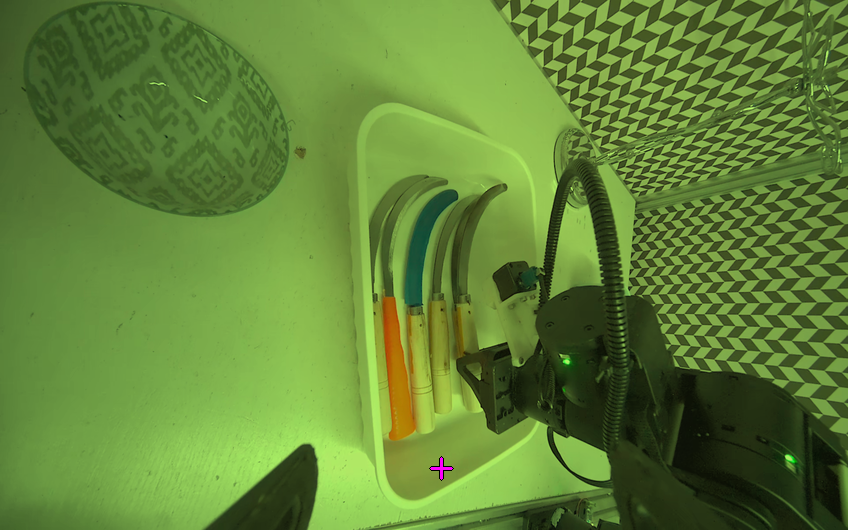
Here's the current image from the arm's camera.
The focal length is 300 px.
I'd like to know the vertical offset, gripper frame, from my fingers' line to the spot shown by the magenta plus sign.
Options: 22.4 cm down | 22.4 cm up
22.4 cm down
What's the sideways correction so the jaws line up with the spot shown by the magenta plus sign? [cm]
0.5 cm left
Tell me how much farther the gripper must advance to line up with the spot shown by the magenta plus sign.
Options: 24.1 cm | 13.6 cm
13.6 cm
